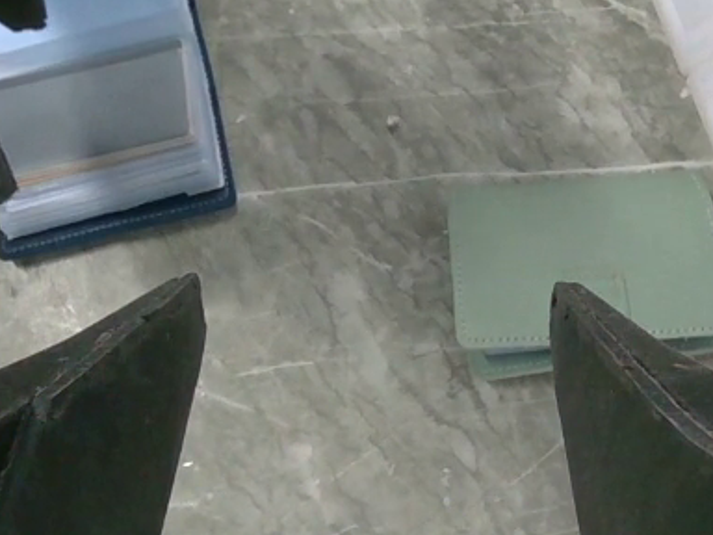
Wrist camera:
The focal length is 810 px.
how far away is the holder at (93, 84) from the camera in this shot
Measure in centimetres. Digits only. 35.4
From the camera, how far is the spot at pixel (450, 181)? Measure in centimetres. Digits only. 34.8
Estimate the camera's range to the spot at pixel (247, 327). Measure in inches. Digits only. 13.4
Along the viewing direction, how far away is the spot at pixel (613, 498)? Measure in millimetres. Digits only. 105
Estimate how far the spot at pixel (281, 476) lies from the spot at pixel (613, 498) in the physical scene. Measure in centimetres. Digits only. 23.5
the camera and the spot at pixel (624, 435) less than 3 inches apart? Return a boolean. false
